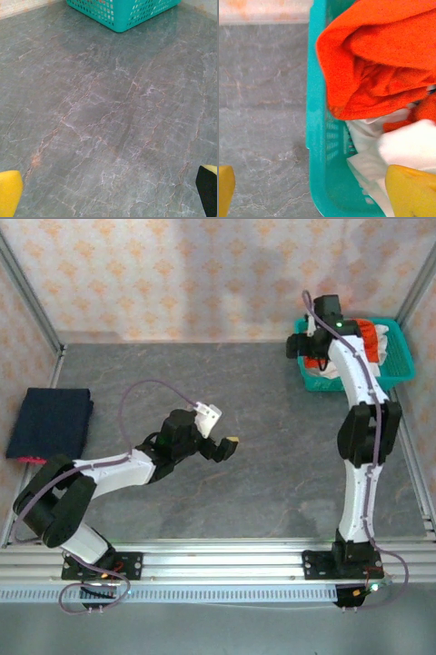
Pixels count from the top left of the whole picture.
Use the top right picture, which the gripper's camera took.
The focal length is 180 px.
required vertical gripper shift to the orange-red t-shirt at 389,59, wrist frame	4.4 centimeters up
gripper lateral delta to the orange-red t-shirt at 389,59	6.8 centimeters to the right
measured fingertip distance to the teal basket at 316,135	6.4 centimeters
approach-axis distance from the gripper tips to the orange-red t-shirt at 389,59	8.4 centimeters
